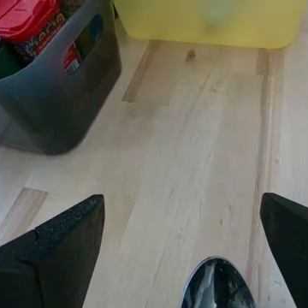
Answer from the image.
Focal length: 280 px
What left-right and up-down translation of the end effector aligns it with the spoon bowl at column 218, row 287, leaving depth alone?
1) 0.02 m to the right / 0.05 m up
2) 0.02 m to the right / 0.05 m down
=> 2
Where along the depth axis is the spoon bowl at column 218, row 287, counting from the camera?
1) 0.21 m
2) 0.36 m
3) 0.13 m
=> 3
